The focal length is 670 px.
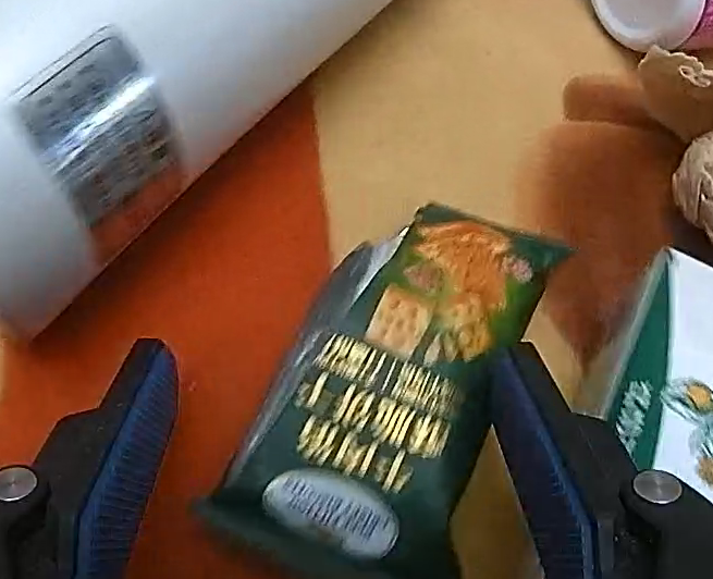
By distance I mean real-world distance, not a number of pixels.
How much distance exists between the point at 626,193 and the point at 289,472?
0.384 feet

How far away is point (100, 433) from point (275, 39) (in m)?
0.085

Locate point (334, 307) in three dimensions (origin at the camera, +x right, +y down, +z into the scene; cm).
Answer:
(-0.4, 0.3, 13.0)

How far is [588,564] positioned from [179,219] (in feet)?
0.378

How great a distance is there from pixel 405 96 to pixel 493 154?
0.029 m

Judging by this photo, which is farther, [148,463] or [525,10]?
[525,10]

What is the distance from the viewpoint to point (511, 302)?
130 millimetres

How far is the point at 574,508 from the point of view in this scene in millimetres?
81

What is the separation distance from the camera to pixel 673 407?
10.5 cm

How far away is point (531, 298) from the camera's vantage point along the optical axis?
13.3cm

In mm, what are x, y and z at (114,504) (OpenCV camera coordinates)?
(-33, 31, 86)

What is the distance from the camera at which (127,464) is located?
0.093m

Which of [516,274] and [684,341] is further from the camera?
[516,274]

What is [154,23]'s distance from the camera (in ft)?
0.357

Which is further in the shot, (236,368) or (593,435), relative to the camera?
(236,368)

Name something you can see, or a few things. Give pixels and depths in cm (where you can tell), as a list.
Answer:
- patterned blanket (234, 161)
- green snack packet (396, 387): 12.0 cm
- white flask (147, 96): 10.9 cm

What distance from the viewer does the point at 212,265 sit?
0.484 feet

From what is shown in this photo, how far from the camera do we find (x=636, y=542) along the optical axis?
0.076m
